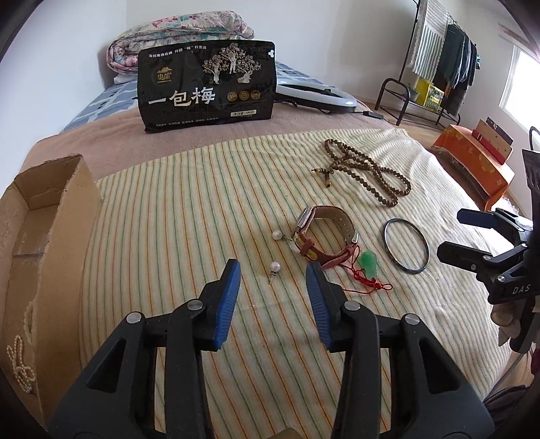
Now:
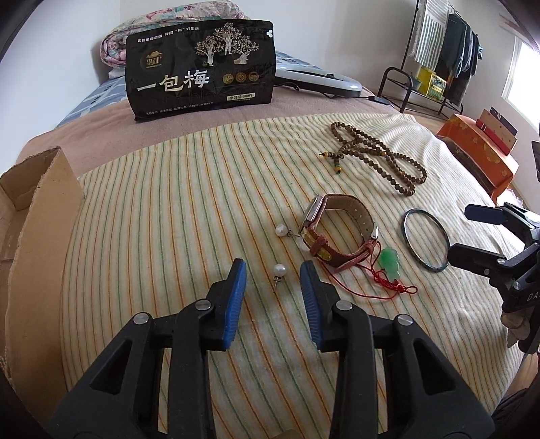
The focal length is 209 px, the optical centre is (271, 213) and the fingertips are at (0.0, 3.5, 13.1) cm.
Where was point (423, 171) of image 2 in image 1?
[408, 184]
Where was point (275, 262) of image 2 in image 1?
[271, 260]
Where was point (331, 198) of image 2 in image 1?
[320, 208]
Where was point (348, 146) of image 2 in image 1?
[338, 162]
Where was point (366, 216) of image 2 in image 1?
[348, 224]
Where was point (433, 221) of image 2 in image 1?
[413, 229]
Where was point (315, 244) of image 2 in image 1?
[303, 246]
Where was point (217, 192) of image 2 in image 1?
[223, 201]
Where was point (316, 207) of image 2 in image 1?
[306, 216]
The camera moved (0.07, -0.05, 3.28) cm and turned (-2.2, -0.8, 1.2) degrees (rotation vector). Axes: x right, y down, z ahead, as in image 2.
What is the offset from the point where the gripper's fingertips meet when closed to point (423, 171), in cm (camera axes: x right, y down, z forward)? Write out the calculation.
In image 1: (408, 184)
Lens distortion: too large to triangulate
Depth ≈ 22.2 cm
Right of the camera ≈ 20.6 cm
Down from the camera ≈ -5.6 cm
From the fingertips = (right, down, depth) − fingertips = (20.6, -5.6, 22.2) − (0.0, 3.5, 13.1) = (20.6, -9.1, 9.1) cm
Between the fingers? no
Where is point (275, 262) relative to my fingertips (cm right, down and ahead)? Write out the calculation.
In image 1: (271, 260)
Lens distortion: small
Corrected for the turn = (271, 260) rotated by (2.2, 0.8, -1.2) degrees = (275, 252)
Parallax in y = 252 − 262 = -10 px
Pixels from centre = 252 − 213 = 39 px
Depth = (focal length × move down − pixels from centre × move ahead) / parallax = (209 × (-0.05) − 39 × 3.28) / (-10) = (-10.45 − 127.92) / (-10) = -138.37 / (-10) = 13.8 cm
Right of the camera ≈ 0.3 cm
Down from the camera ≈ 3.4 cm
From the fingertips = (right, down, depth) − fingertips = (0.3, 3.4, 13.8) − (0.0, 3.5, 13.1) = (0.3, -0.1, 0.7) cm
Between the fingers? maybe
